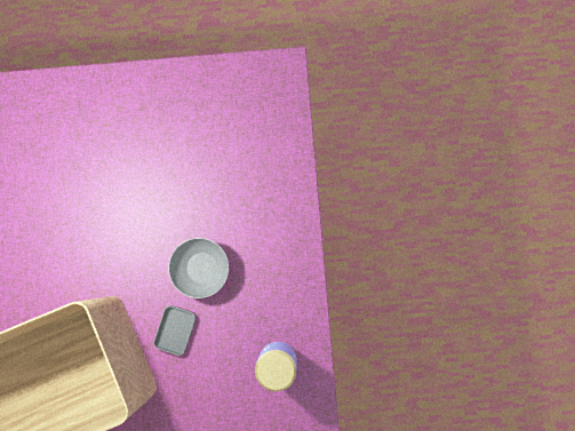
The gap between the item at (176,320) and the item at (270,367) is 12.8 centimetres.
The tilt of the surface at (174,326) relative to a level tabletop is 0°.
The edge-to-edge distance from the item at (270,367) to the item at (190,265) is 12.7 centimetres.
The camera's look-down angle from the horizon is 86°.
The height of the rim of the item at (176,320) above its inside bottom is 1.5 centimetres.
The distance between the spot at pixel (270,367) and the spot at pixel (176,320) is 21.9 centimetres.
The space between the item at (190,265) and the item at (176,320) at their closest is 3.4 centimetres.
